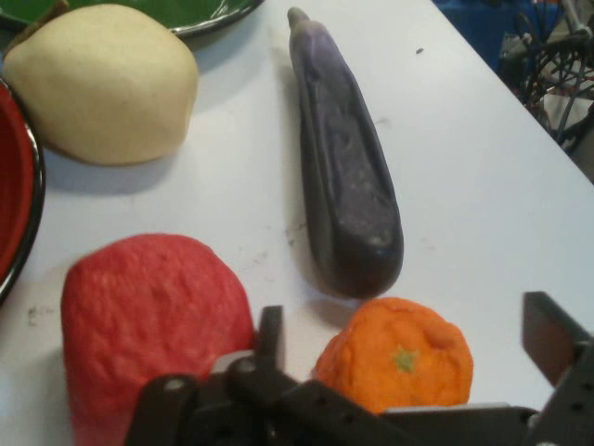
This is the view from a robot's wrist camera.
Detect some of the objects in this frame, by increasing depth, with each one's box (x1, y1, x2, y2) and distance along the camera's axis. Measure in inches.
1. red foam object: [61, 234, 253, 446]; 6.7 in
2. red bowl: [0, 79, 45, 305]; 8.9 in
3. purple eggplant: [288, 8, 404, 298]; 9.6 in
4. pale yellow fruit: [4, 5, 199, 164]; 9.7 in

